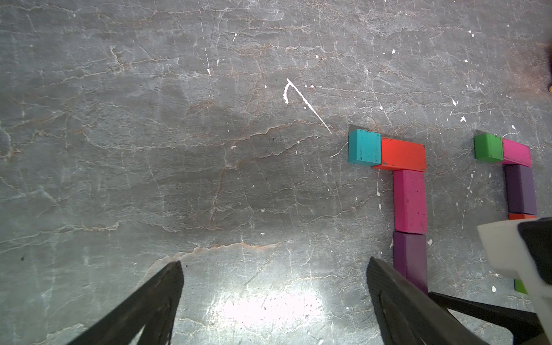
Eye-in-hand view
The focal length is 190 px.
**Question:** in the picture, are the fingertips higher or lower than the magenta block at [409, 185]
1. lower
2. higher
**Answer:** 1

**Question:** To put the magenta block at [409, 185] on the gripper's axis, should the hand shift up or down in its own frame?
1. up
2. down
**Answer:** 2

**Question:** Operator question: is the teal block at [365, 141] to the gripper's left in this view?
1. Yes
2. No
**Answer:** 2

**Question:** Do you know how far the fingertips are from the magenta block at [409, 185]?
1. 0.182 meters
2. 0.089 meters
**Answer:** 1

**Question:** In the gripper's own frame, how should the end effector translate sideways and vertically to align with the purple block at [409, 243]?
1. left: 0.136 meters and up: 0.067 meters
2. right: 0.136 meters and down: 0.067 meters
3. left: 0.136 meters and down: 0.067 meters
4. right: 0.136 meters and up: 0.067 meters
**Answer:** 2

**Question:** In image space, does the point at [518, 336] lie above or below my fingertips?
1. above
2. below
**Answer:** 2

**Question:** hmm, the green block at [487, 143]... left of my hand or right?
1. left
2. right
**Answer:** 2

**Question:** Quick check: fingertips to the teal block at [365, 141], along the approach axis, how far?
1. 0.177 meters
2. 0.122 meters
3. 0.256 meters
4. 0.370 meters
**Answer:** 2

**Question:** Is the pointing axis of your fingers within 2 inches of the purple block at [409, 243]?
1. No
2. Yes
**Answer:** 1

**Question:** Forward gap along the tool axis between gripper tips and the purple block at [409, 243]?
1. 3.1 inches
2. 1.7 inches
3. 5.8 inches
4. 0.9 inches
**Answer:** 1

